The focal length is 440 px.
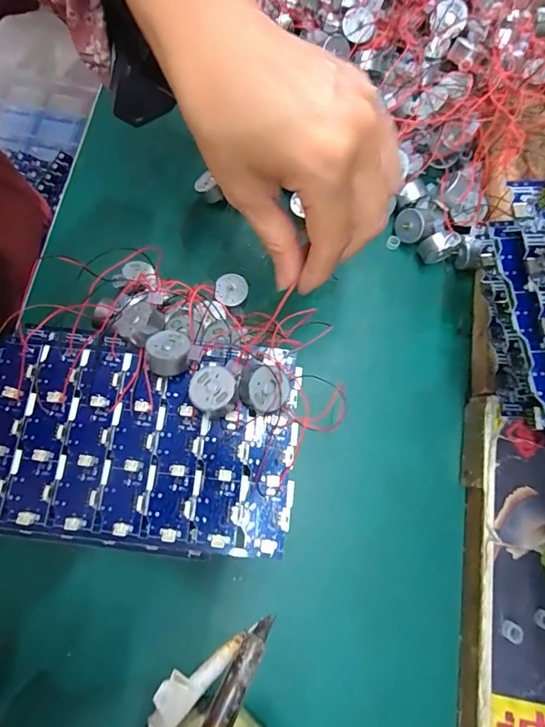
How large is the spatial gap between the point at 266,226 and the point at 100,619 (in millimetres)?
233

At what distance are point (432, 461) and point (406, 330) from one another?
8.5 cm

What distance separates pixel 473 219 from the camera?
308 millimetres

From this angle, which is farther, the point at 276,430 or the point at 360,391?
the point at 360,391

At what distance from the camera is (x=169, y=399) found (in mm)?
239

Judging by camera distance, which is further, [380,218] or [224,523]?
[224,523]

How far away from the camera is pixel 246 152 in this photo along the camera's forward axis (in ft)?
0.56

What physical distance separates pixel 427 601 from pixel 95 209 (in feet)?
1.10

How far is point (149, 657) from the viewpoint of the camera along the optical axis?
0.25 meters

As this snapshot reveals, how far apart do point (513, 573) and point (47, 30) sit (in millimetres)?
1689

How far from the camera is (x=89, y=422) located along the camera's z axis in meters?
0.23

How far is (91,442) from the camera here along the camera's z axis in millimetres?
232

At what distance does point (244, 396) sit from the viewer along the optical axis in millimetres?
230

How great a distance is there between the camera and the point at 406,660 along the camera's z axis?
0.27 meters

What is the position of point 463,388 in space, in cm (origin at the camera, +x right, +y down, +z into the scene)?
(12.3, 1.4, 29.8)

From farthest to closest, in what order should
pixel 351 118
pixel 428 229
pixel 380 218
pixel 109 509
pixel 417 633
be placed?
pixel 428 229
pixel 417 633
pixel 109 509
pixel 380 218
pixel 351 118

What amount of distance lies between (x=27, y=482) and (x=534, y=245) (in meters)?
0.28

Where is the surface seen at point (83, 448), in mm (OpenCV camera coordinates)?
(-100, 44, 231)

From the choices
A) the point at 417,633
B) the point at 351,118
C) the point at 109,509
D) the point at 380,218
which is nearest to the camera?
the point at 351,118

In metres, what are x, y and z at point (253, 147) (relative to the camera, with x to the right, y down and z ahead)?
(-0.008, -0.086, 0.166)

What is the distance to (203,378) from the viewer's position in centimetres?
22.6

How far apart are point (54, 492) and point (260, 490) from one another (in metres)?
0.10

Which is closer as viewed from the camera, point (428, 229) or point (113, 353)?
point (113, 353)
